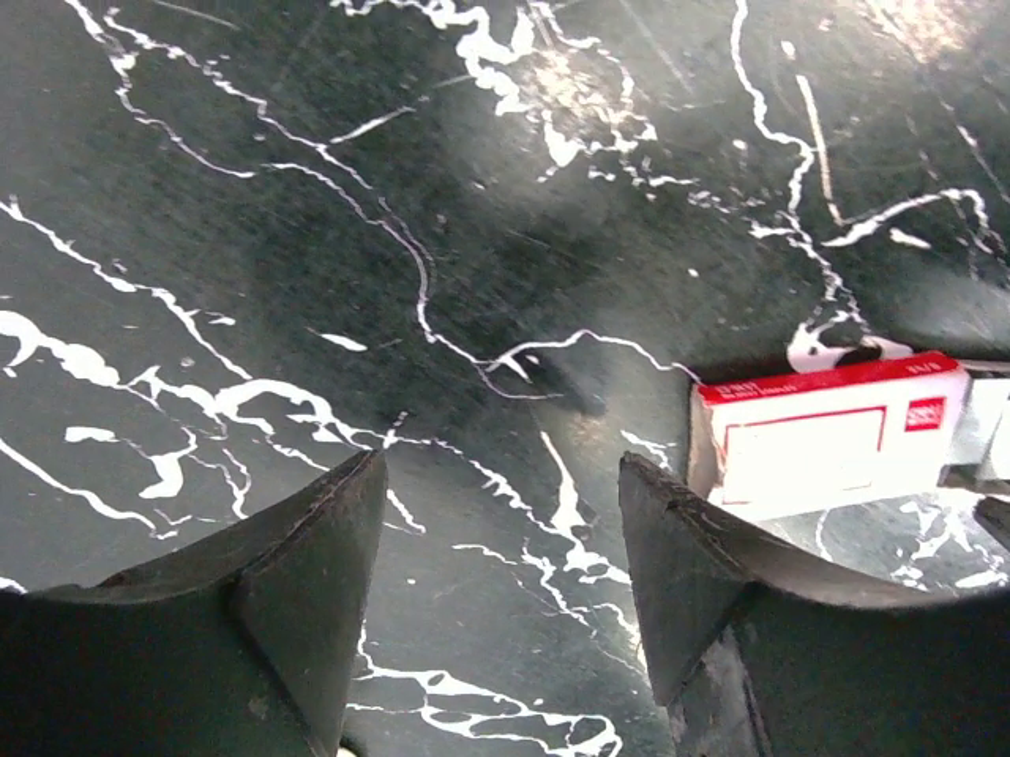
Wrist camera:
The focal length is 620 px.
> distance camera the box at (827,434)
15.9 cm
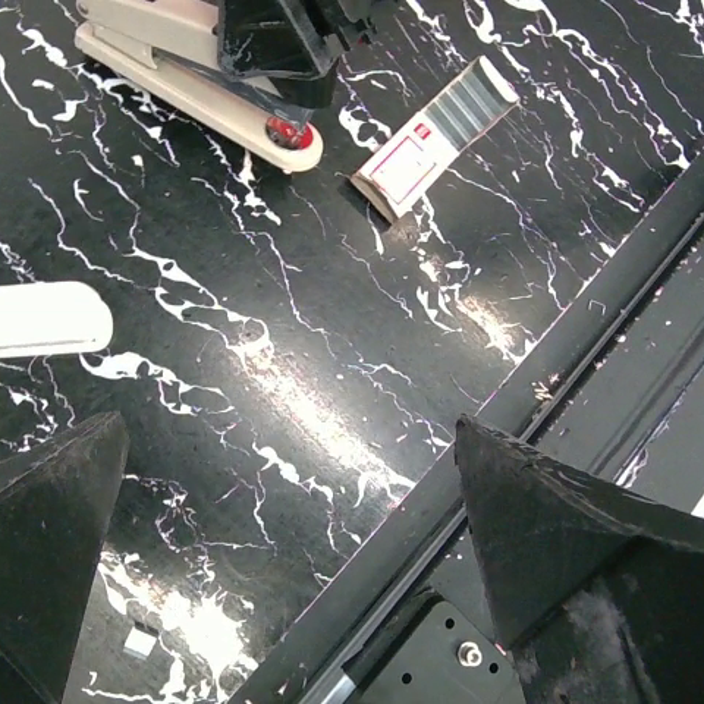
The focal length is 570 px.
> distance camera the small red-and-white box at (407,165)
36.3 cm
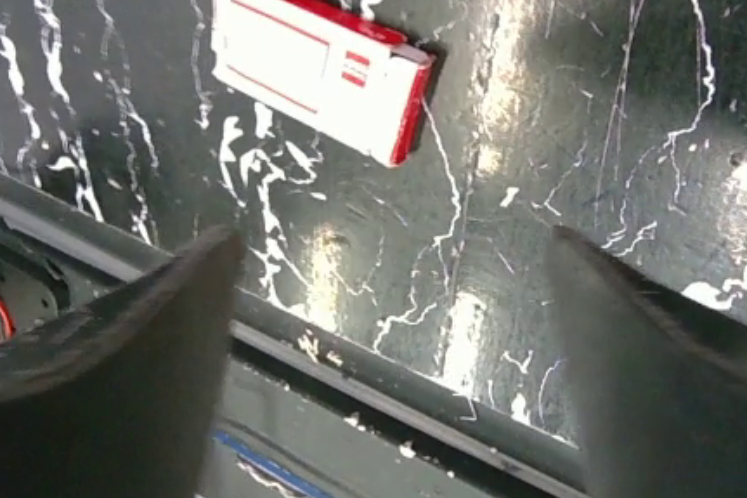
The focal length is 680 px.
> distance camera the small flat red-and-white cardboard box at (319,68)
22.3 cm
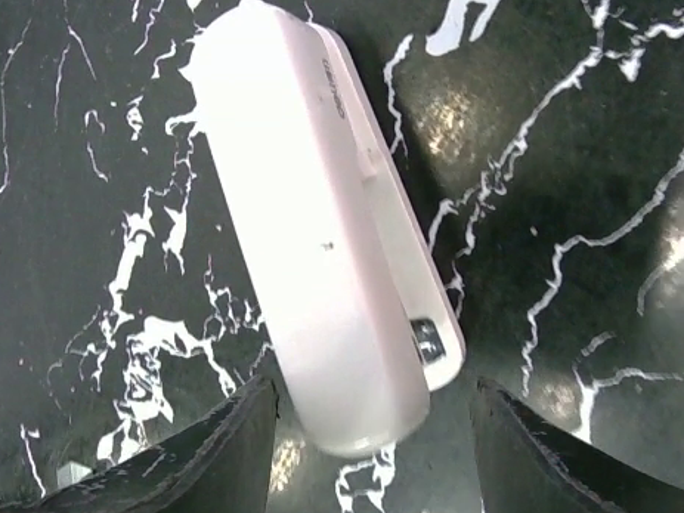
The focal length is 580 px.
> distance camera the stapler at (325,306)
12.6 cm
